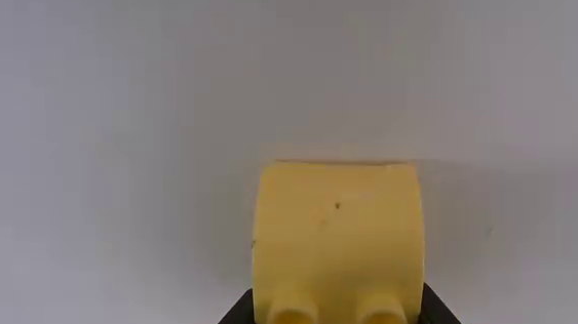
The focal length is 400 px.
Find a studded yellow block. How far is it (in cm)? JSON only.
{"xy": [338, 245], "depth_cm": 7.4}
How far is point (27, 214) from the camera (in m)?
0.10
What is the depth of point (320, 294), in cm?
7.4
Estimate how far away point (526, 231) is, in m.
0.10
